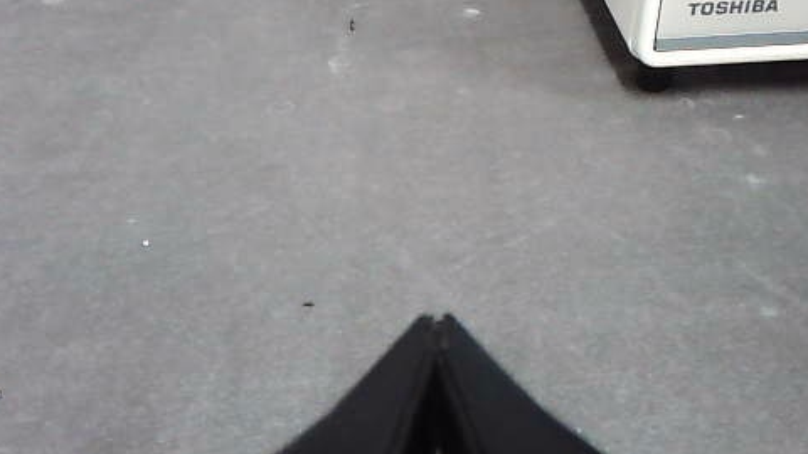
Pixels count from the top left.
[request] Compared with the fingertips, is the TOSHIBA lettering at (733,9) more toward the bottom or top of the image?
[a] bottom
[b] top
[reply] b
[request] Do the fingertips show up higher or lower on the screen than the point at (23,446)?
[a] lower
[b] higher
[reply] b
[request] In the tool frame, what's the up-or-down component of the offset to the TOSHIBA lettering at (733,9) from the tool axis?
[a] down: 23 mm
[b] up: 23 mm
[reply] b
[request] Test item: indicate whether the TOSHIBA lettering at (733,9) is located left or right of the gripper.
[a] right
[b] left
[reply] a
